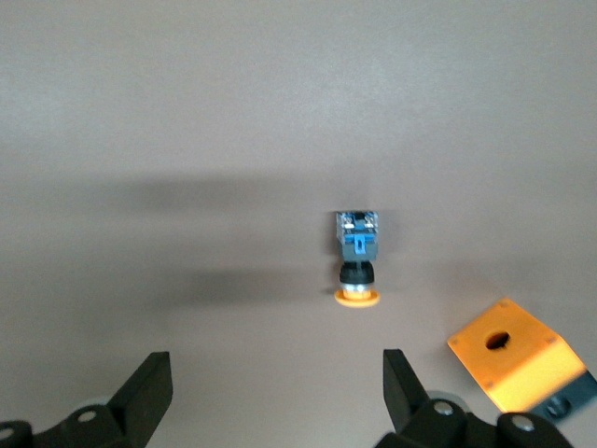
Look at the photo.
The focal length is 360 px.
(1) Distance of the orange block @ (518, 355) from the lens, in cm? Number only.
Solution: 28.0
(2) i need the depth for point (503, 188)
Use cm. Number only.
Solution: 31.4
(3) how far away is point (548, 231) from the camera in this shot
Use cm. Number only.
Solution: 32.4
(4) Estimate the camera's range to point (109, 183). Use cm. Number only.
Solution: 30.6
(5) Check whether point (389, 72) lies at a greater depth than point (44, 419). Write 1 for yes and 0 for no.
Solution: 0
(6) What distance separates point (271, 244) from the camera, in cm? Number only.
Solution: 32.2
